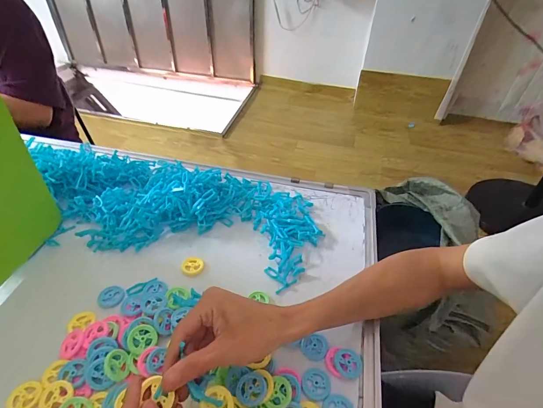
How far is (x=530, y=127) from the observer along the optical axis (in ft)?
5.04

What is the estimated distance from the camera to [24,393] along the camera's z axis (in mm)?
312

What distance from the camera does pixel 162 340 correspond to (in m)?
0.35

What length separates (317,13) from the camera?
5.526 feet

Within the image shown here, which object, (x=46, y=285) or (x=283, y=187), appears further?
(x=283, y=187)

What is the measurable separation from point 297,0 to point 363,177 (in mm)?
935

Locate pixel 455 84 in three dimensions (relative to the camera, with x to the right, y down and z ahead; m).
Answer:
(0.942, -0.612, 1.629)

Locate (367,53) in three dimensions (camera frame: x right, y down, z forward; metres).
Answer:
(0.523, -0.814, 1.730)

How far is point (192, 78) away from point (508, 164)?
6.073 feet

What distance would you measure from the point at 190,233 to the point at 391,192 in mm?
676

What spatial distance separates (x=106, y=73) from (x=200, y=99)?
29.40 inches

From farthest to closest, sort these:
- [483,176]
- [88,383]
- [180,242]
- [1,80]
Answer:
[483,176]
[1,80]
[180,242]
[88,383]

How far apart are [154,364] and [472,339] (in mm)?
706

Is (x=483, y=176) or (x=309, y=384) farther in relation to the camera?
(x=483, y=176)

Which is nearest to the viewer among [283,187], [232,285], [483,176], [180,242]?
[232,285]

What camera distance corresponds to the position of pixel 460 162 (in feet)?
5.09

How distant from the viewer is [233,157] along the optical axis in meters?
1.52

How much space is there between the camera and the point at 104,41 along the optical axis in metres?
2.16

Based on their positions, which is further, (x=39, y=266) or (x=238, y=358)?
(x=39, y=266)

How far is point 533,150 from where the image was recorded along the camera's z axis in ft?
4.95

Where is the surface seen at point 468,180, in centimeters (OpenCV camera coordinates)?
(90.6, -10.6, 146.5)

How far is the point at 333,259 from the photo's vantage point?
1.501 ft

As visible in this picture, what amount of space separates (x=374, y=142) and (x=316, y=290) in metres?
1.38
